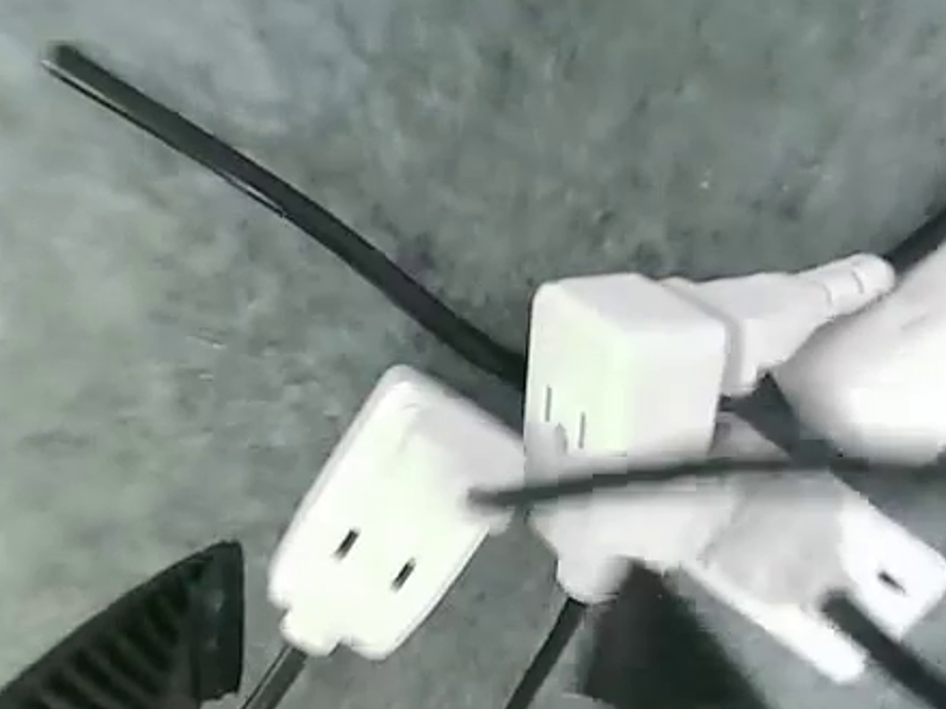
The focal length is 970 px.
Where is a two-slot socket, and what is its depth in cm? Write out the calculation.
Pixel: (380, 520)
Edge pixels: (306, 654), (473, 405)
Size in the image = √((473 − 306)² + (654 − 405)²) = 300 px
Real size ≈ 5.8 cm
Distance = focal length × real size / size in the image = 970 × 5.8 / 300 = 18.8 cm
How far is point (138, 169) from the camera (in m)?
0.172
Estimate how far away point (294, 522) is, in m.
0.194
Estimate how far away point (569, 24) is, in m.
0.165
